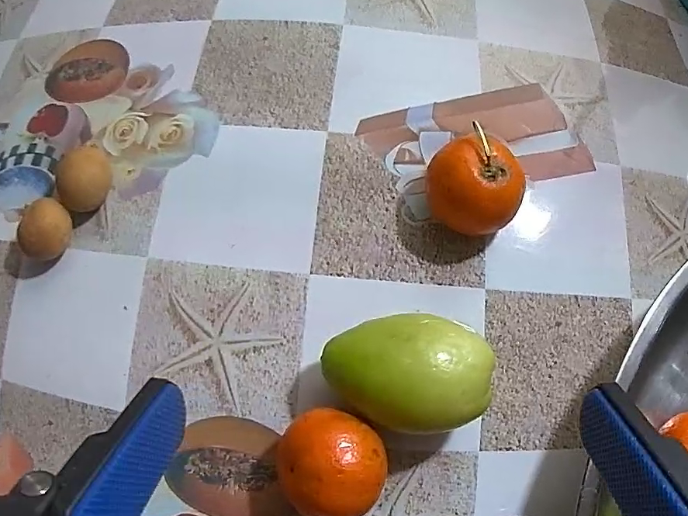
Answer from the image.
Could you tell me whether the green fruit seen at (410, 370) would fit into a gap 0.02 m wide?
Nope.
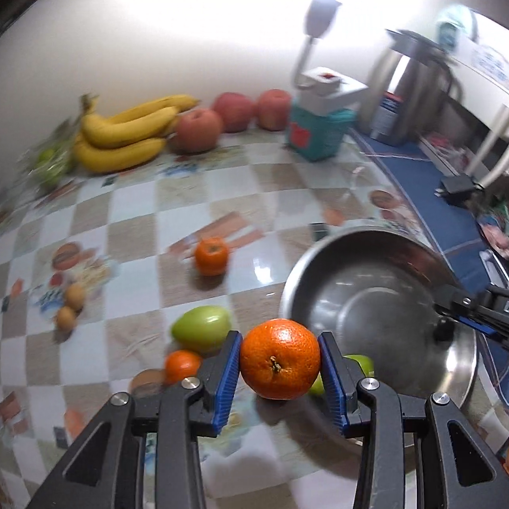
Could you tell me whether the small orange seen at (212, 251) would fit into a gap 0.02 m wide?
Nope.
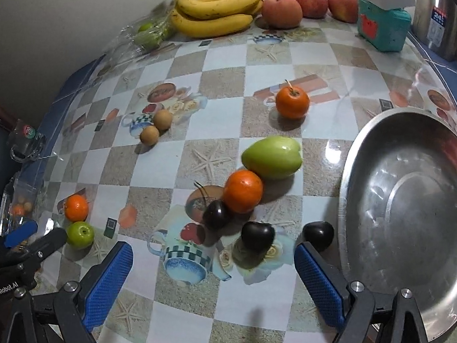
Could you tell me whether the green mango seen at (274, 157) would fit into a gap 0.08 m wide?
Yep.
